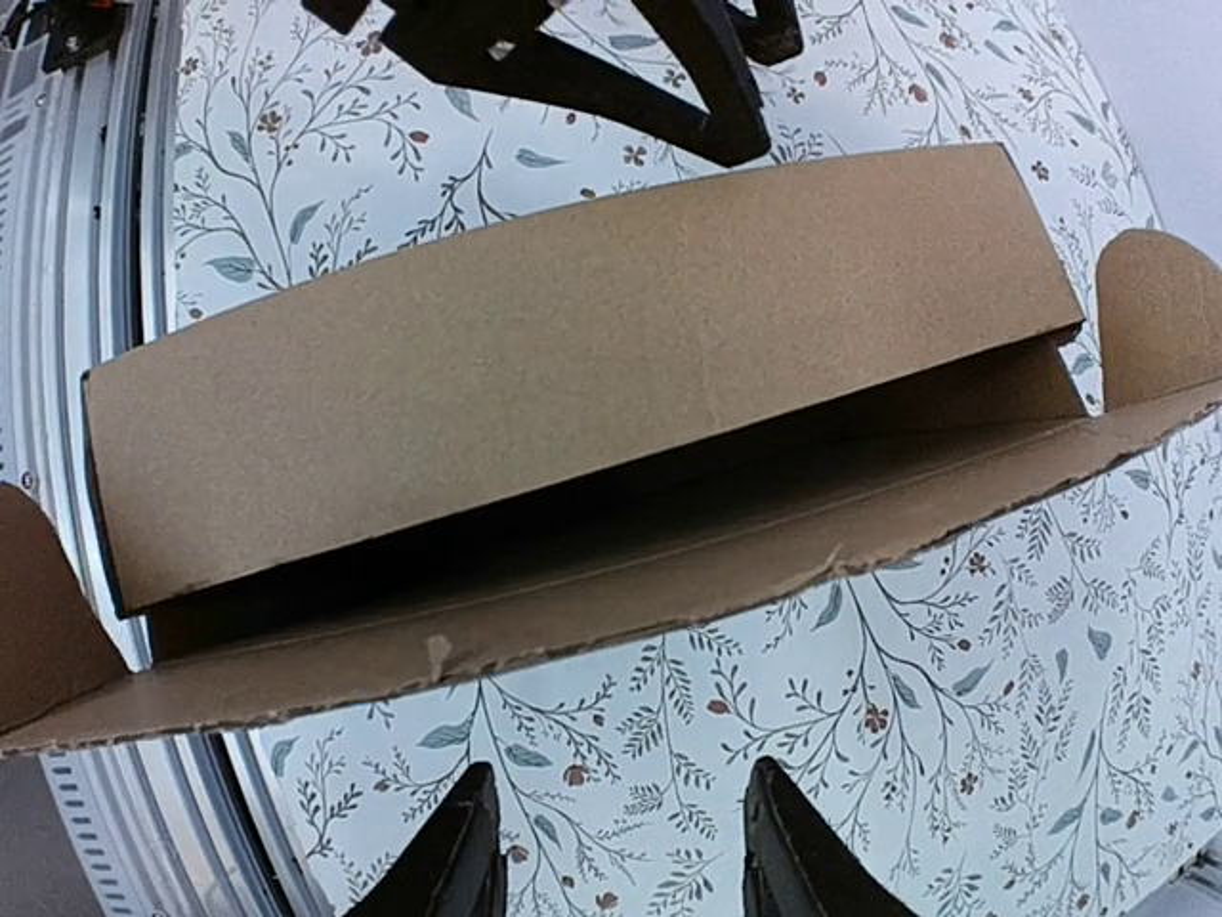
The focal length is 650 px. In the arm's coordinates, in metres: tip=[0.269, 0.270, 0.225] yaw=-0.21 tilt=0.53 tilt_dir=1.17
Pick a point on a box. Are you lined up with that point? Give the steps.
Box: at (566, 430)
Where the gripper would land: (570, 607)
Offset right in the image ≈ -0.007 m
Offset up in the image ≈ 0.061 m
Image right, in the arm's axes = (cos(yaw), sin(yaw)) = (cos(-0.21), sin(-0.21)) = (0.978, -0.208)
Image up, in the arm's axes = (-sin(yaw), cos(yaw)) = (0.208, 0.978)
Move = offset right * image right + offset up * image up = -0.007 * (0.978, -0.208) + 0.061 * (0.208, 0.978) = (0.006, 0.061) m
Target = tip + move = (0.269, 0.270) + (0.006, 0.061) = (0.275, 0.331) m
Length of the move = sqrt(0.006^2 + 0.061^2) = 0.061 m
Lined up (within 0.02 m)? 0.061 >= 0.02, so no
